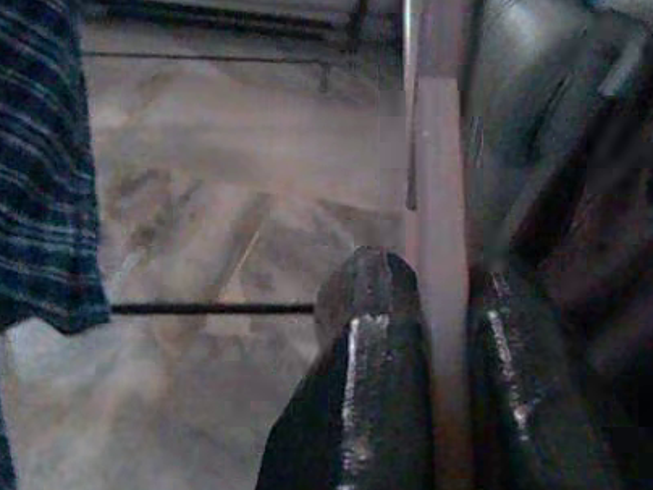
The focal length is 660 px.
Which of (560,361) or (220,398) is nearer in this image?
(560,361)

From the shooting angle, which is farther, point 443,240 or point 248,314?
point 248,314

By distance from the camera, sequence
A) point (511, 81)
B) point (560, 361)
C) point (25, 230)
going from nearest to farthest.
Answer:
1. point (560, 361)
2. point (25, 230)
3. point (511, 81)

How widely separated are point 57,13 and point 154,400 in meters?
0.598

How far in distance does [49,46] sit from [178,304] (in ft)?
2.063

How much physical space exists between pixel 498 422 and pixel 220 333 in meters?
0.824

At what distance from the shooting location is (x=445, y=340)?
2.90 inches

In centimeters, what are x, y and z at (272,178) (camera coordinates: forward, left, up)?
(106.1, 8.5, 10.6)

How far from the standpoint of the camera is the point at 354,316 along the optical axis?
2.83 inches

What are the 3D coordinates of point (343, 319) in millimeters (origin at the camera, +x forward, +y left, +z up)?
(73, -2, -8)

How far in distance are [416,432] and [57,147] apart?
27.2 centimetres

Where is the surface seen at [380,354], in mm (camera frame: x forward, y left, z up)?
(67, -6, -11)

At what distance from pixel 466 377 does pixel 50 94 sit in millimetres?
263

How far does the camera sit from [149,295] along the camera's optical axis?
0.885 meters

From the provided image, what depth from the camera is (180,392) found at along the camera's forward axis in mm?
808

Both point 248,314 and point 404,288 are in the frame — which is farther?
point 248,314

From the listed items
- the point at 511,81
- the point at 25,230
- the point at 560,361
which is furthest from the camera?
the point at 511,81

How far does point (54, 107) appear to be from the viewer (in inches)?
11.33

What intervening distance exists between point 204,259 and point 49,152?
64.6 cm

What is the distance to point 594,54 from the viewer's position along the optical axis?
0.656 meters

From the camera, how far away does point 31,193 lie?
0.288 meters

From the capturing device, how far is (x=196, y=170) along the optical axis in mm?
1048

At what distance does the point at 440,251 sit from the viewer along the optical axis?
0.264 feet
